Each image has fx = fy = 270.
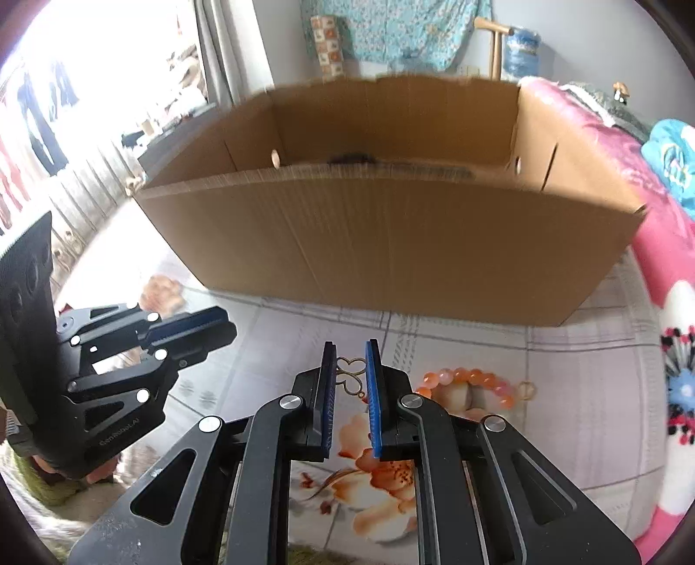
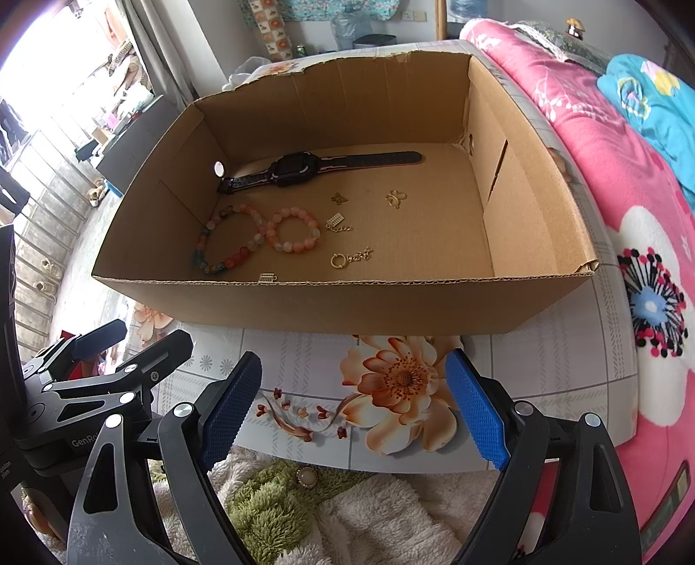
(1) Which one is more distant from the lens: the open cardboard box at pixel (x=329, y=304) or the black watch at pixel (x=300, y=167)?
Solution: The black watch.
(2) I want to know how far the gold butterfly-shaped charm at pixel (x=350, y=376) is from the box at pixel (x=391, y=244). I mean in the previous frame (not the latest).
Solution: 9.2 centimeters.
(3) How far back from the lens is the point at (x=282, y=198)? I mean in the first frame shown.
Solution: 10.7 centimeters.
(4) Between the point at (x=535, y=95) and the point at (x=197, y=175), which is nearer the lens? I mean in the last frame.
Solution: The point at (x=197, y=175).
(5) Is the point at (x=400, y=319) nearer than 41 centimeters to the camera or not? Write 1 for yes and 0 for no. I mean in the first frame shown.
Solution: 1
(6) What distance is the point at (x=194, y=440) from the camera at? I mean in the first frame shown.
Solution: 5.5 centimeters.
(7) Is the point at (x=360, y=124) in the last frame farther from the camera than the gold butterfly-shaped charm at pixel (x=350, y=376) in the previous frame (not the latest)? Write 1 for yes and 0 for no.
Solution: 1
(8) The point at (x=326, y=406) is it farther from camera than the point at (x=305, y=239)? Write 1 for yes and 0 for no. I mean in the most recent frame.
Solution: 0
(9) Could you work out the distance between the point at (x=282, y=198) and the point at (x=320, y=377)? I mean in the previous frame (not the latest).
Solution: 7.5 centimeters.
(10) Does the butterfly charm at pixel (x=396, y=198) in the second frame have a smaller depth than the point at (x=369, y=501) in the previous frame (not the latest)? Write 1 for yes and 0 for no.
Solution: 0
